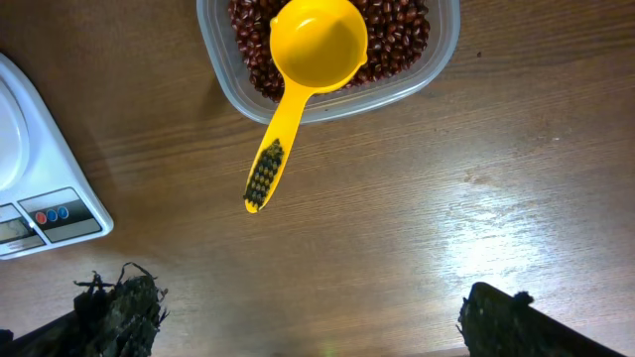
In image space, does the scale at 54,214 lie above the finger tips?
Yes.

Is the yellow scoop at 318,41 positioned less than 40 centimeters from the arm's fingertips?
Yes.

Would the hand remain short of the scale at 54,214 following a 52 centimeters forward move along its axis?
No.

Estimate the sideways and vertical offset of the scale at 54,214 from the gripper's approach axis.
The in-plane displacement from the gripper axis to the scale at 54,214 amounts to 27.4 centimeters left and 10.2 centimeters down.

